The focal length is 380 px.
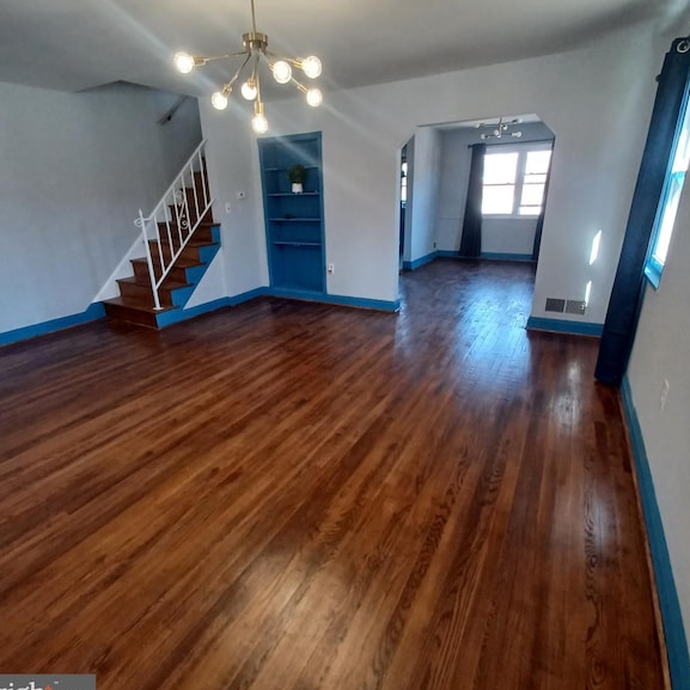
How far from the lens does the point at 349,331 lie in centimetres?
428

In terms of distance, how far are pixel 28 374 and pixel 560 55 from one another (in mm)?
5463

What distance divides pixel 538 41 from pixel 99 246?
199 inches

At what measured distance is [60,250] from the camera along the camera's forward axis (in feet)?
14.4

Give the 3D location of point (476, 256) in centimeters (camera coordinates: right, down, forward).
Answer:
(289, -195, 824)

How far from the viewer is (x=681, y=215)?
2.03 meters

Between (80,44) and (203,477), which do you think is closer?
(203,477)

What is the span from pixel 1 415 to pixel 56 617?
6.53 ft

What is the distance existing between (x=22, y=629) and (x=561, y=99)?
489cm

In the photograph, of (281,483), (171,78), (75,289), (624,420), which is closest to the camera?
(281,483)

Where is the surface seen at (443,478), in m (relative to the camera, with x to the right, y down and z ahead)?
(0.52, 0.71, 2.05)

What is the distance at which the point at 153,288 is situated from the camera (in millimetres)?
4378

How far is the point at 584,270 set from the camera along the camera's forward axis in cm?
372

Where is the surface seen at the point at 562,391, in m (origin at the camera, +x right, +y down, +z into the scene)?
(1.66, 0.35, 2.89)

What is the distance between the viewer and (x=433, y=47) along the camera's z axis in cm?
308

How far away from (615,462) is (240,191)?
502 centimetres

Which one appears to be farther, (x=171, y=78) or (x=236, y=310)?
(x=236, y=310)

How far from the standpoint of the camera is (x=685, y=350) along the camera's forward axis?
1652 millimetres

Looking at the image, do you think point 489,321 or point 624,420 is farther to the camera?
point 489,321

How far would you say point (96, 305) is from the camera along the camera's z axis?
4836mm

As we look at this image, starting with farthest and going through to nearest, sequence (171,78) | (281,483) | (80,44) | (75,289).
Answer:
(75,289), (171,78), (80,44), (281,483)

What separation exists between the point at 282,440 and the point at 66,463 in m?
1.22

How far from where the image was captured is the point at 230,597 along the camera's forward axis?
58.2 inches
